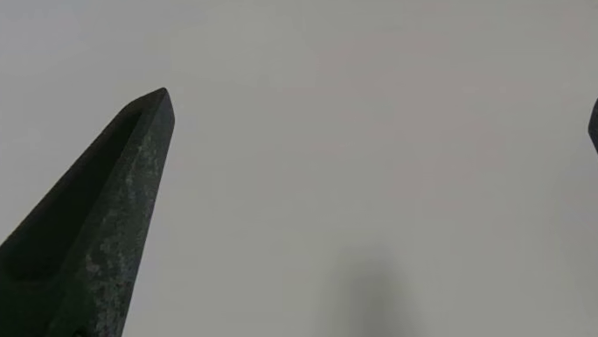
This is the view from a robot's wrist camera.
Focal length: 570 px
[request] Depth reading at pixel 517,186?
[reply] around 0.224 m
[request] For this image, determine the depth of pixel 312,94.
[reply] around 0.271 m
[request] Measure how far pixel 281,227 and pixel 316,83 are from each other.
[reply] around 0.087 m
